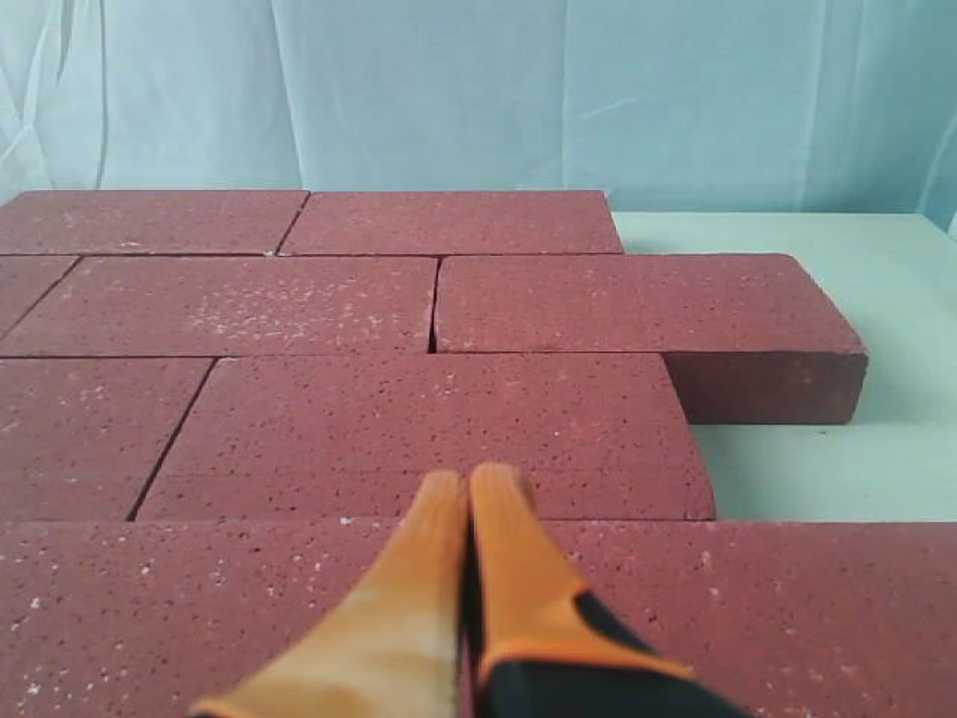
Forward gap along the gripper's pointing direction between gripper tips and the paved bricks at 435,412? 21.5 cm
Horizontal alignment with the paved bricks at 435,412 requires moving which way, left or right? left
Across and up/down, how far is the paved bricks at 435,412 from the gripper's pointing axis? 1.7 cm left, 9.0 cm down
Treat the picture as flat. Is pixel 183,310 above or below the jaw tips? above
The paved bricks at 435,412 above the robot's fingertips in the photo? yes
